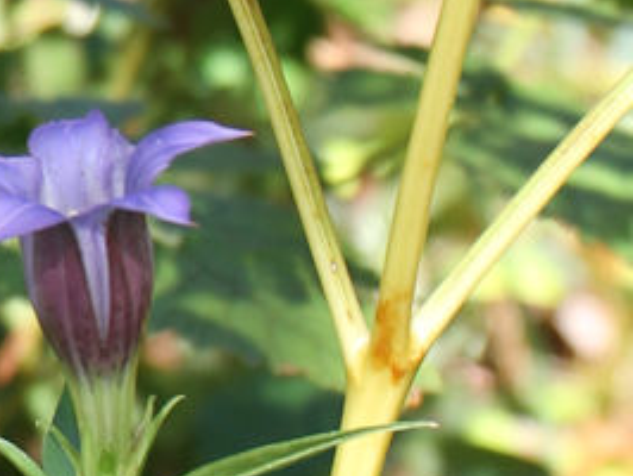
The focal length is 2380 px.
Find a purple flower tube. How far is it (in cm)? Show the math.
Location: (82, 227)
Opposite edges: (70, 120), (98, 374)
Apparent span = sqrt((98 - 70)^2 + (374 - 120)^2) = 256 px
True span ≈ 4.4 cm
Distance = focal length * true span / apparent span = 2380 * 4.4 / 256 = 40.9 cm
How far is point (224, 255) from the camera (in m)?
0.587
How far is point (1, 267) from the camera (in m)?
0.559
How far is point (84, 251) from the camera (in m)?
0.402
